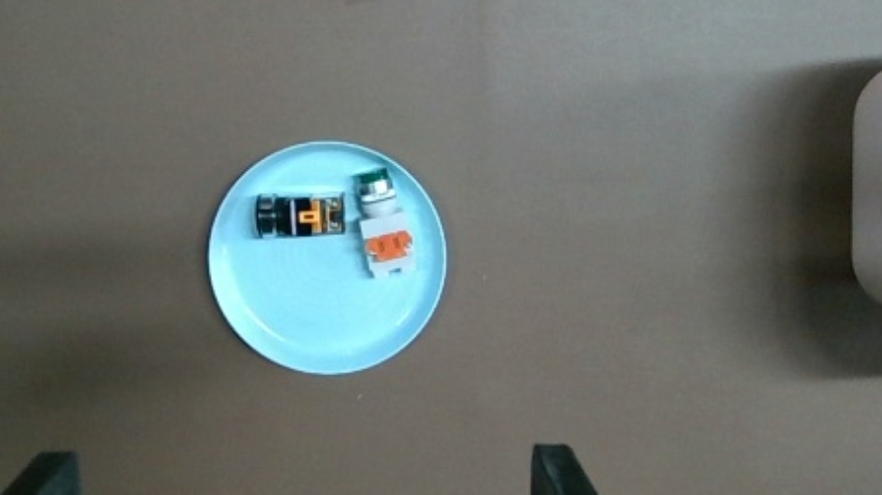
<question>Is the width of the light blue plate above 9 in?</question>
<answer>No.</answer>
